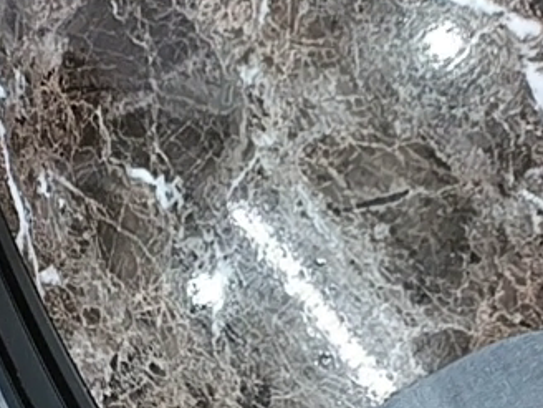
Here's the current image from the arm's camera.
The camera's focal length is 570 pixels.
Input: Measure the surface at column 100, row 173 to the surface at column 315, row 367, straight line. Use a full sentence.
Output: distance from the surface at column 100, row 173 to the surface at column 315, row 367 is roughly 0.120 m
Input: Guess how far the surface at column 315, row 367 is from the lens. Use a full sentence.
Output: The camera depth at the surface at column 315, row 367 is 0.173 m.
Input: The surface at column 232, row 138 and the surface at column 525, row 203: distance? Use a full sentence.
Output: Measured in 3D, the distance from the surface at column 232, row 138 to the surface at column 525, row 203 is 0.101 m.
Input: What distance separates the surface at column 100, row 173 from the camera? Use a full sentence.
Output: From the viewpoint of this photo, the surface at column 100, row 173 is 0.228 m away.
Input: What's the straight distance from the surface at column 406, row 106 over to the surface at column 161, row 226? Use a full sentence.
Output: distance from the surface at column 406, row 106 to the surface at column 161, row 226 is roughly 0.099 m
Input: Which of these is closer to the viewer: the surface at column 161, row 226 or the surface at column 297, row 259? Use a full sentence.
Output: Of the surface at column 161, row 226 and the surface at column 297, row 259, the lower depth value goes to the surface at column 297, row 259.
Input: Give me the range from the camera to the surface at column 525, row 203. Use a full sentence.
Output: The camera depth at the surface at column 525, row 203 is 0.147 m.
Input: In this picture, how far from the camera is the surface at column 406, row 106? Use a full sentence.
Output: The estimated depth of the surface at column 406, row 106 from the camera is 0.167 m.
